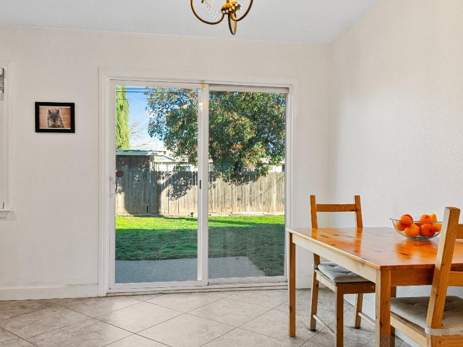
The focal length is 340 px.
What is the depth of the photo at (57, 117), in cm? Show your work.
Endpoints: (34, 117), (75, 117)
Real size ≈ 37.8 cm
Size in the image = 75 − 34 = 41 px
Distance = focal length × real size / size in the image = 340 × 37.8 / 41 = 313.5 cm
